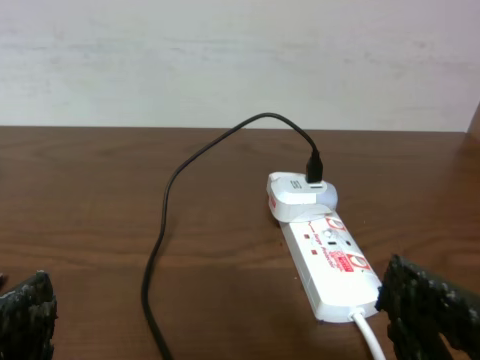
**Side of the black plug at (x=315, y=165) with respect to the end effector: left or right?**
Right

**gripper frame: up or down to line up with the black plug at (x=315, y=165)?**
Down

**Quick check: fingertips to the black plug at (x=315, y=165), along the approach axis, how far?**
Approx. 24.3 centimetres

